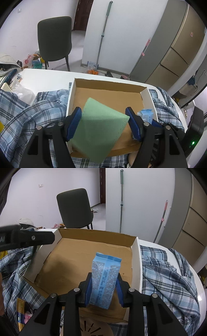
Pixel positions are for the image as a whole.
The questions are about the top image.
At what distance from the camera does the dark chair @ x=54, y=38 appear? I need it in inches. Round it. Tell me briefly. Estimated at 22 inches.
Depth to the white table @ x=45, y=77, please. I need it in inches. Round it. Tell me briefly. 9 inches, roughly.
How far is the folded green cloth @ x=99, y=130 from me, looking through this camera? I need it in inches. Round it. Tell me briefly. I'd say 4 inches.
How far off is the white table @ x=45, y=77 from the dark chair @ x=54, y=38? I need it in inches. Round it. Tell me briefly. It's about 25 inches.
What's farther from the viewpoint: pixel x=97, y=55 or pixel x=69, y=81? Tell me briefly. Pixel x=97, y=55.
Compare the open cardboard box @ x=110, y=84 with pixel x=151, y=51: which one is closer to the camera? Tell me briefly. the open cardboard box @ x=110, y=84
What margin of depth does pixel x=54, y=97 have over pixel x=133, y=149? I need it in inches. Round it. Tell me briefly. About 2 inches further away.
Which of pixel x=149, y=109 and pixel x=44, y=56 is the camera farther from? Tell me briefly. Pixel x=44, y=56 lies farther out.
